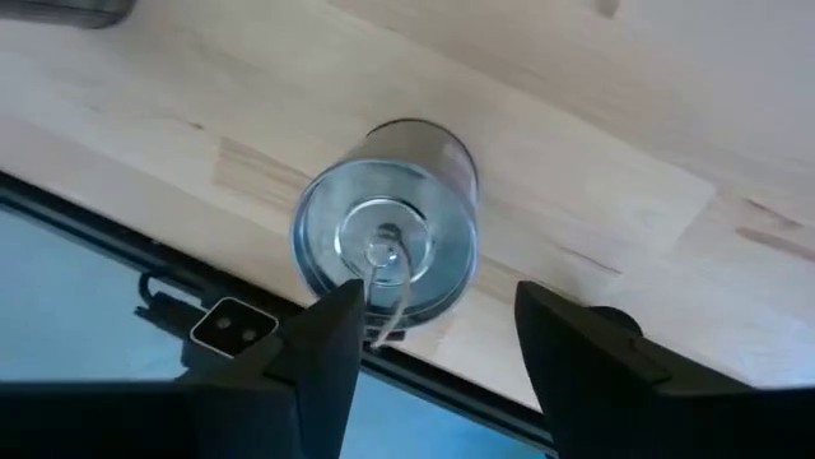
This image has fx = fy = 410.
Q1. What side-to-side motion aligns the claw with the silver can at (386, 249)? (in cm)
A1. Left: 1.8 centimetres.

